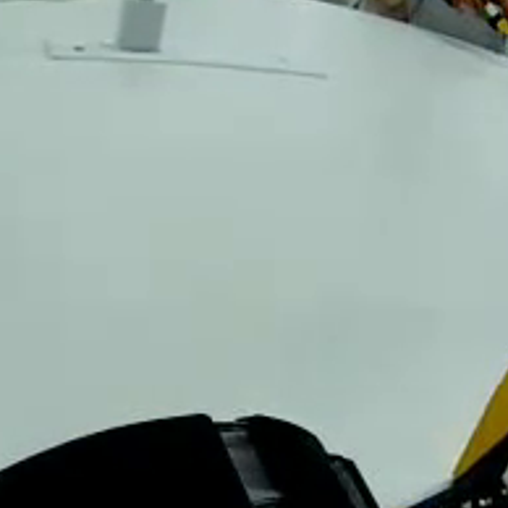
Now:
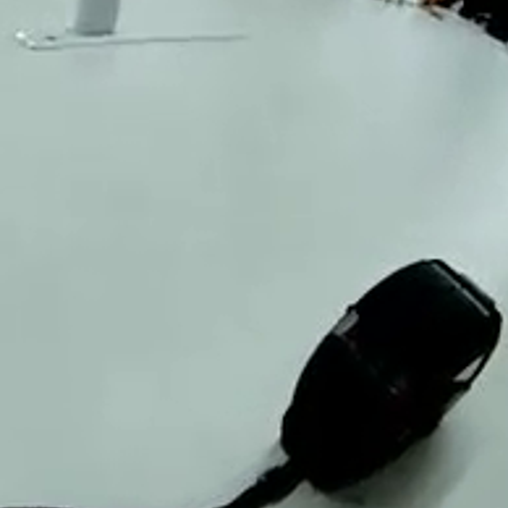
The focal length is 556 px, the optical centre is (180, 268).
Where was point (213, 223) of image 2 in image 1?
[123, 277]
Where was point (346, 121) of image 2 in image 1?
[409, 180]
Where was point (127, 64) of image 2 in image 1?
[157, 82]
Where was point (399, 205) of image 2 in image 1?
[435, 296]
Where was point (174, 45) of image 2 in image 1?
[228, 73]
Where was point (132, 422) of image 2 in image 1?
out of view
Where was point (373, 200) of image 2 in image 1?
[396, 283]
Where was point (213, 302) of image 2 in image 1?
[44, 384]
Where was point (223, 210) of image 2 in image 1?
[151, 263]
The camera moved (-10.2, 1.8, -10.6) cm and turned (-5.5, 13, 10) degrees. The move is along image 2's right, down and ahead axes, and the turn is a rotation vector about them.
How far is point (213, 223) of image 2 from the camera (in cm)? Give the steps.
Same point in image 1: (123, 277)
Lens distortion: small
Corrected for the turn = (123, 277) rotated by (5.5, -13, -10) degrees = (-12, 244)
Parallax in x = -12 − 213 = -225 px
Pixels from centre = -12 − 180 = -192 px
Depth = (focal length × move right − pixels from centre × move ahead) ÷ parallax = (556 × (-10.2) − (-192) × (-10.6)) ÷ (-225) = (-5671.2 − 2035.2) ÷ (-225) = -7706.4 ÷ (-225) = 34.3 cm
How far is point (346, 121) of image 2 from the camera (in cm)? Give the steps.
Same point in image 1: (409, 180)
Lens distortion: too large to triangulate
Estimated depth ≈ 52.9 cm
